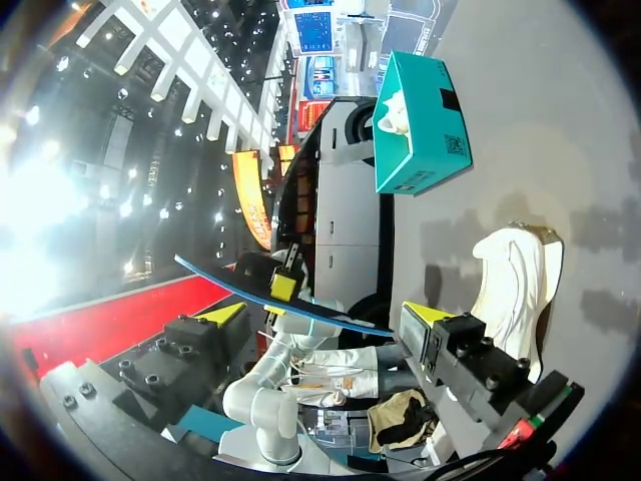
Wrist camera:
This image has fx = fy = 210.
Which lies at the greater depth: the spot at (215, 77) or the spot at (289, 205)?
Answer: spot at (215, 77)
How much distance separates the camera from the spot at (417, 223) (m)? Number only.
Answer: 0.68
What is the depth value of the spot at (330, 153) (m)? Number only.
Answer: 2.65
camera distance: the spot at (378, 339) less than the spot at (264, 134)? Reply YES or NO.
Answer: YES
